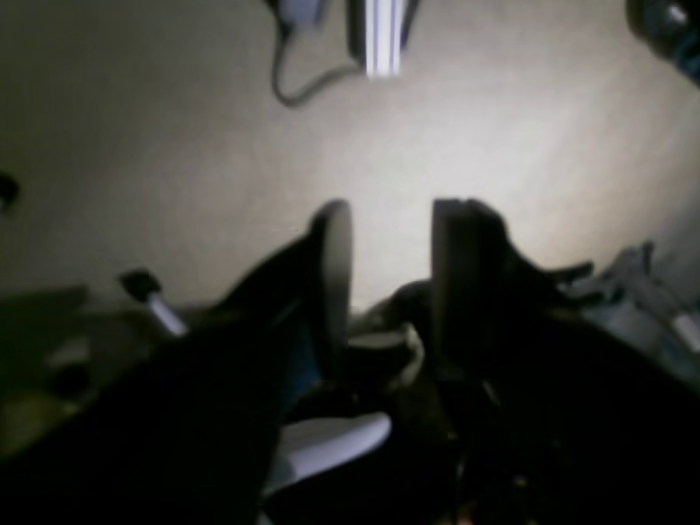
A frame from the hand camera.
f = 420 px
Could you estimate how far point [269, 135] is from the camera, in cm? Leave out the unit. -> 76.5
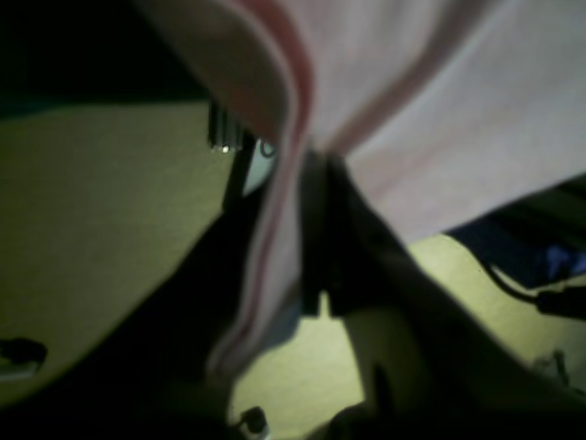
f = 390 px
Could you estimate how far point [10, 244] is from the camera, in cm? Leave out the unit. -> 83.4
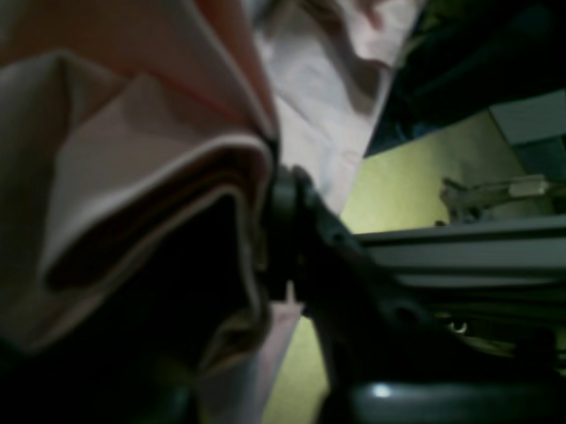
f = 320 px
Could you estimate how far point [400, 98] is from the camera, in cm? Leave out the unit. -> 103.2
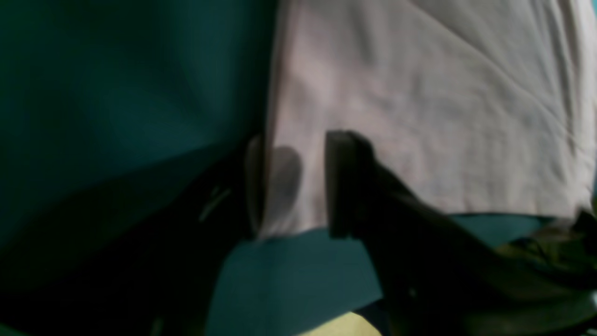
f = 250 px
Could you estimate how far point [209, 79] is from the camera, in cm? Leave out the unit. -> 8.9
